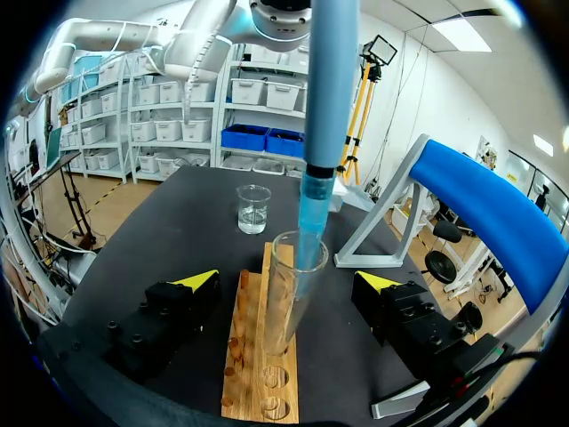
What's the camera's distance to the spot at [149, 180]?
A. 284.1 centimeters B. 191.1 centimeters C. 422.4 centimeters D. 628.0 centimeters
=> B.
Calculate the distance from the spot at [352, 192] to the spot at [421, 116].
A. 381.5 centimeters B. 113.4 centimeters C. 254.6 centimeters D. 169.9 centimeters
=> C.
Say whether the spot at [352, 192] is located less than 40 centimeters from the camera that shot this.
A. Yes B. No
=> B.
